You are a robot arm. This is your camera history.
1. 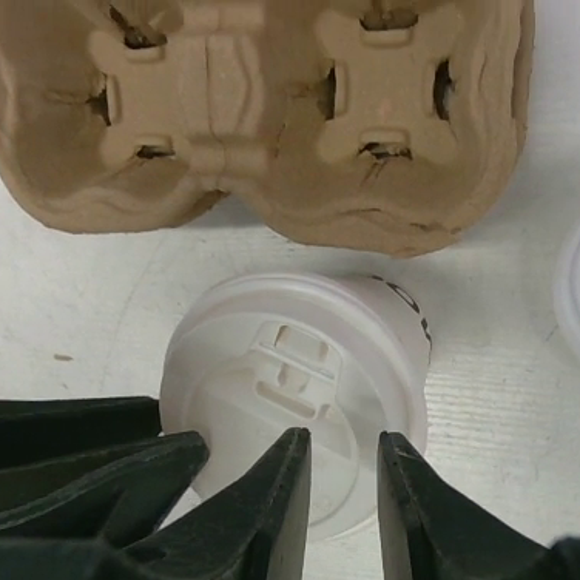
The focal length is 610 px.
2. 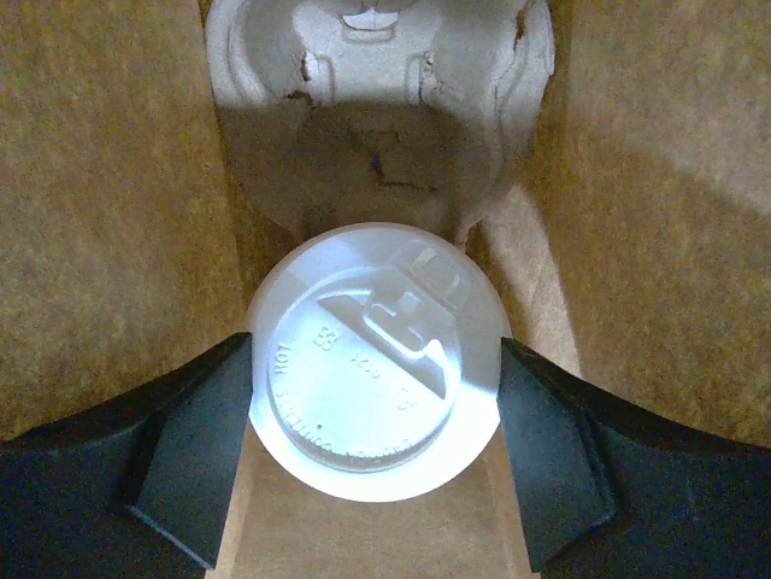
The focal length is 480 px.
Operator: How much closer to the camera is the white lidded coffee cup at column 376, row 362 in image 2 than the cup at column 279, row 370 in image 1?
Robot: 35 millimetres
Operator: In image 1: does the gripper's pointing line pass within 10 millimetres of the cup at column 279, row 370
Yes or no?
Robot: no
